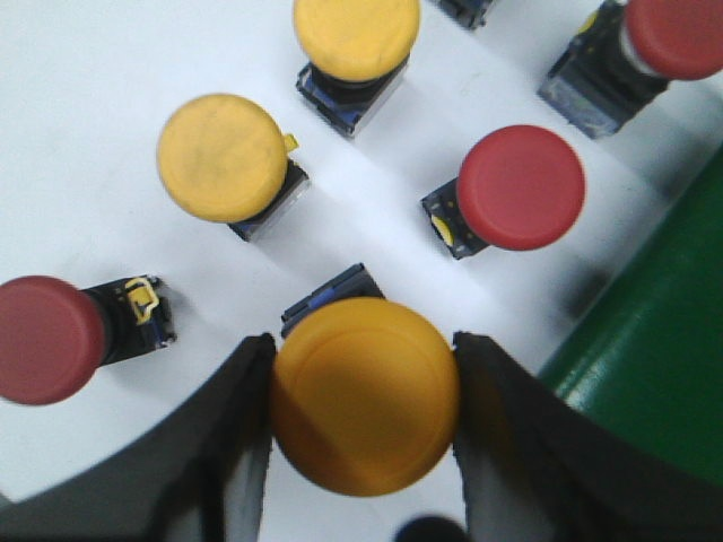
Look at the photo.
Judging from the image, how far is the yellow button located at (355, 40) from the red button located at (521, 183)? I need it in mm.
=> 66 mm
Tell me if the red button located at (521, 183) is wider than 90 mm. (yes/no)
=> no
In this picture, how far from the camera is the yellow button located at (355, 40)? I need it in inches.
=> 6.6 in
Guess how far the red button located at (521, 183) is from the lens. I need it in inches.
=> 6.6 in
